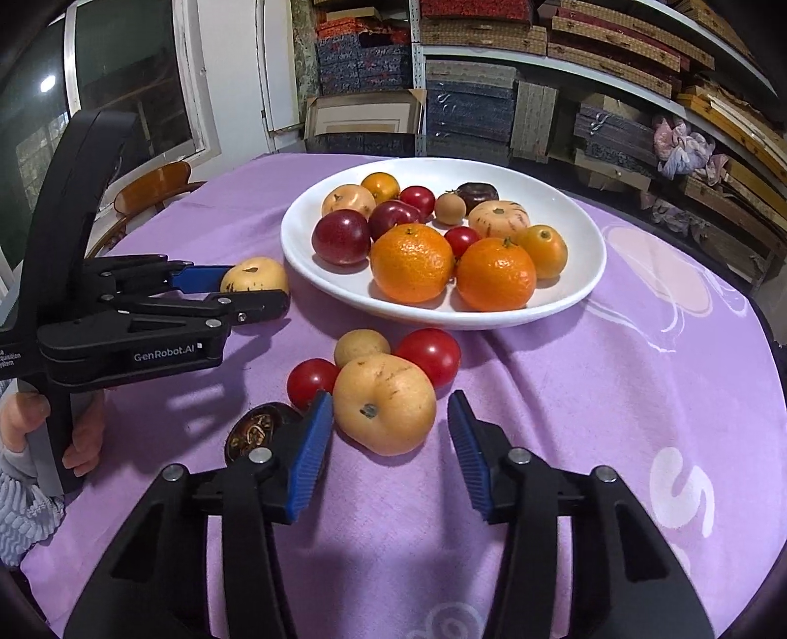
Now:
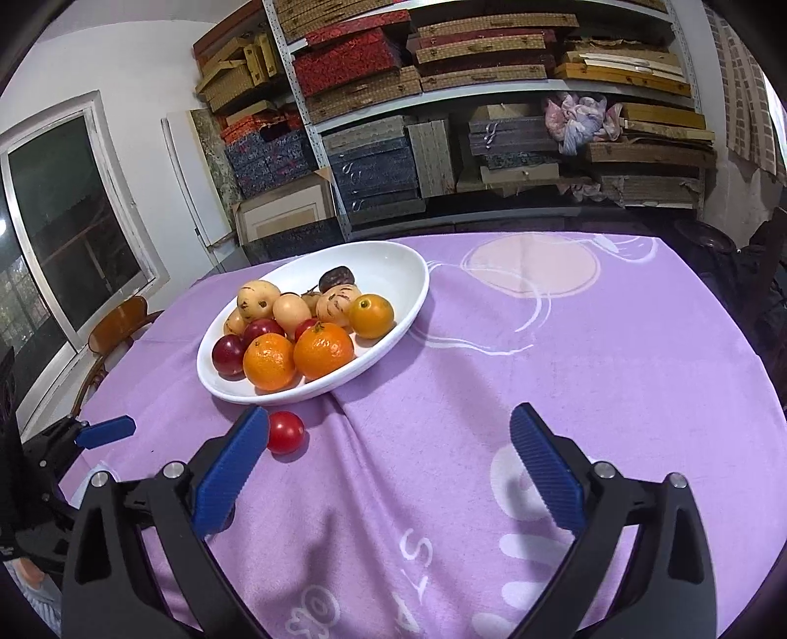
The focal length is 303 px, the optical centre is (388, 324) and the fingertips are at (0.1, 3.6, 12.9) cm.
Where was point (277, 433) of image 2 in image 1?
[428, 356]
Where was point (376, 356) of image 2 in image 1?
[565, 305]
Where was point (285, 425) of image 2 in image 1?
[441, 350]
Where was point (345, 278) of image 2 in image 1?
[492, 198]
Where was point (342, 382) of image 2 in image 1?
[516, 322]
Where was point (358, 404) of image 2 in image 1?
[530, 356]
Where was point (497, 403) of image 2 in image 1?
[662, 399]
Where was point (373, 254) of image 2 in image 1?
[525, 187]
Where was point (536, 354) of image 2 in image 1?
[677, 360]
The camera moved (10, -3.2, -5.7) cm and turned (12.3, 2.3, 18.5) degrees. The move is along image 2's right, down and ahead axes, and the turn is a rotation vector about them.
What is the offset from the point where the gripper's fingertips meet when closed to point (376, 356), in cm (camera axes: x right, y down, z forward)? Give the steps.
Same point in image 1: (565, 305)
Lens distortion: too large to triangulate
Depth by eye ≈ 21.0 cm
Right of the camera = (x − centre x) × depth ÷ focal length = (376 − 388) × 21.0 ÷ 303 = -0.8 cm
Down from the camera = (y − centre y) × depth ÷ focal length = (356 − 324) × 21.0 ÷ 303 = 2.2 cm
Offset = (right, down, depth) − fingertips = (-0.8, 2.2, 21.0) − (0.1, 3.6, 12.9) = (-0.9, -1.4, 8.1) cm
Between the fingers? no
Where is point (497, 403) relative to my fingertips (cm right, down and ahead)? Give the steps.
Same point in image 1: (662, 399)
Lens distortion: too large to triangulate
Depth by eye ≈ 17.9 cm
Right of the camera ≈ 6.9 cm
Down from the camera ≈ 5.0 cm
Offset = (right, down, depth) − fingertips = (6.9, 5.0, 17.9) − (0.1, 3.6, 12.9) = (6.8, 1.4, 5.0) cm
Between the fingers? no
